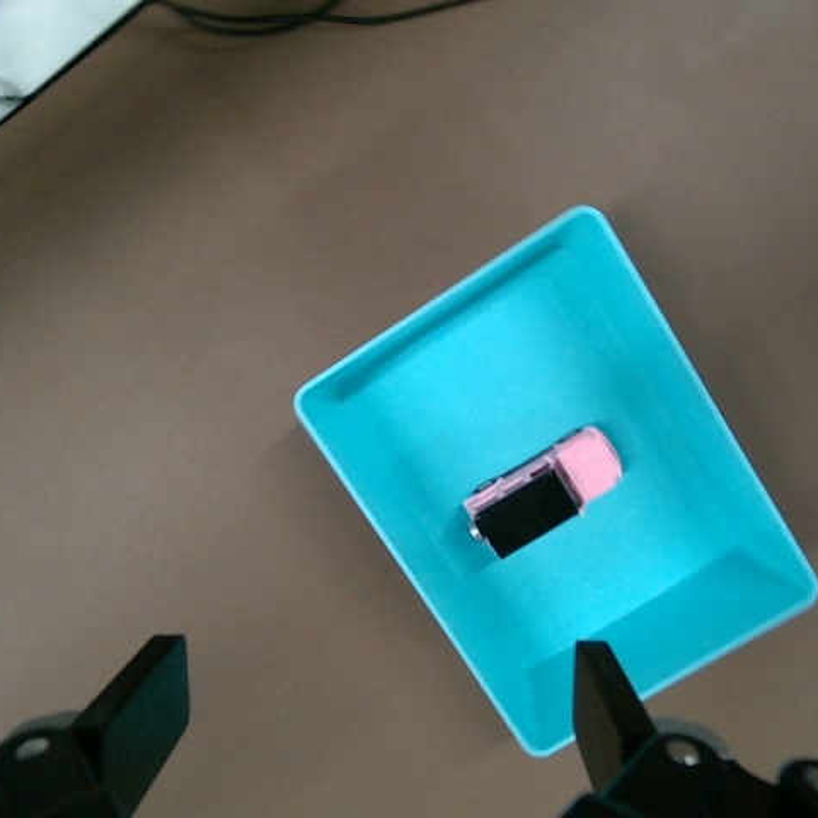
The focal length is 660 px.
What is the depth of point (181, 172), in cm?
52.4
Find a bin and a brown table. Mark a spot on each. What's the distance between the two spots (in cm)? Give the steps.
Bin: pixel (699, 588), depth ~ 54.2 cm
Brown table: pixel (375, 708), depth ~ 58.4 cm
Gap in the image plane ~ 29.5 cm
Depth gap = 58.4 - 54.2 = 4.2 cm
Total distance = sqrt(gap in the image plane**2 + depth gap**2) = sqrt(29.5**2 + 4.2**2) = 29.8 cm
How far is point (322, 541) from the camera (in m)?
0.564
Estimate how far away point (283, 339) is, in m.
0.540
